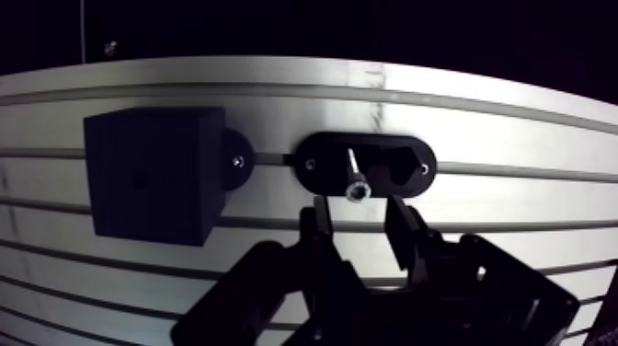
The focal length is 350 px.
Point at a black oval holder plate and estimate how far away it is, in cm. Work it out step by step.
Pixel: (395, 157)
Edges: (292, 163), (436, 166)
Apparent size = sqrt((436 - 292)**2 + (166 - 163)**2) = 144 px
Real size ~ 10.4 cm
Distance = focal length * real size / apparent size = 350 * 10.4 / 144 = 25.3 cm
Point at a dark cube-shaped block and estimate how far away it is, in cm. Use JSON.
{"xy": [153, 145], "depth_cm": 18.1}
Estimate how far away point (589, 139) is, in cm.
24.4
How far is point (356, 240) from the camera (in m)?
0.27
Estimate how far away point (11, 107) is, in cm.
24.4
